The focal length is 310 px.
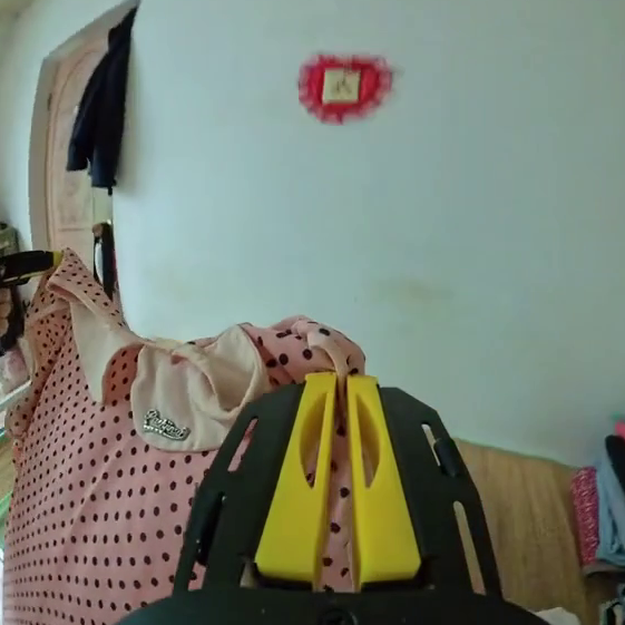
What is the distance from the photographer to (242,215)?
133.2 cm

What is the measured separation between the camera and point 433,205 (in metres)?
1.041

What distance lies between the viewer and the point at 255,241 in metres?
1.342

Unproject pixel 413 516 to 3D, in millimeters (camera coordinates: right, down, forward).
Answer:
(23, 46, 59)

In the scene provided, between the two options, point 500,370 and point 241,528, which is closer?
point 241,528

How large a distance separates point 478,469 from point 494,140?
120.9 centimetres

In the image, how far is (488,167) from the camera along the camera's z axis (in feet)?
3.057

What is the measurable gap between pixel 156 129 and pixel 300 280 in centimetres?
107.4

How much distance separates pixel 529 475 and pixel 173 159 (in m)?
2.109

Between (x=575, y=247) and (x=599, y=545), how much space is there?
3.314ft

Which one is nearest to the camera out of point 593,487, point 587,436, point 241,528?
point 241,528

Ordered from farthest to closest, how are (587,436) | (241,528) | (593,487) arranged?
(587,436)
(593,487)
(241,528)

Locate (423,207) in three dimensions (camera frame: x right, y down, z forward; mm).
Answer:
(380, -382, 1056)

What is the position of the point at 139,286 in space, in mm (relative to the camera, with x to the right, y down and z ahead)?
(-995, -186, 1701)

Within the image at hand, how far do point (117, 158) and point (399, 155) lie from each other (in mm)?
1445

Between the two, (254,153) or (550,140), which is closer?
(550,140)

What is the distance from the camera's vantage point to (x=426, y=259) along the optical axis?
43.18 inches

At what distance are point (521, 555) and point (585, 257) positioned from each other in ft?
3.389

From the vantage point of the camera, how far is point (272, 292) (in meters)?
1.379

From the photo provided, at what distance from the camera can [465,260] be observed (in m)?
1.040

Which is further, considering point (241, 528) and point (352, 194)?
point (352, 194)

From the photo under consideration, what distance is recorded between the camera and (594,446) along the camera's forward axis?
0.933 m

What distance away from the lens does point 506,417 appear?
109.8 cm
